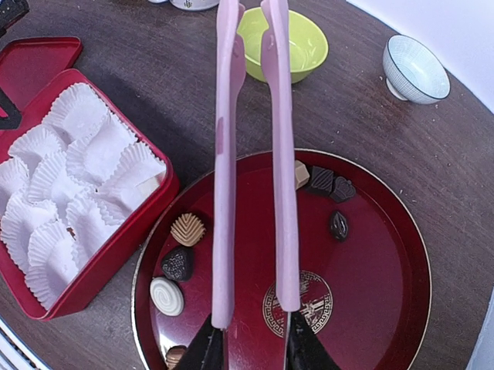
Would you disagree or agree with calling it a mistake to say the tan chocolate at (187,229) is right of the gripper from the camera's view?
Options: disagree | agree
Answer: agree
If only the right half of the picture were blacked out, would the red plate at (366,287) be mostly blacked out too?
Options: yes | no
Answer: yes
Quick one, camera's view: which side of the tan chocolate at (187,229) is closer to the gripper, right or left?
Options: right | left
Answer: right
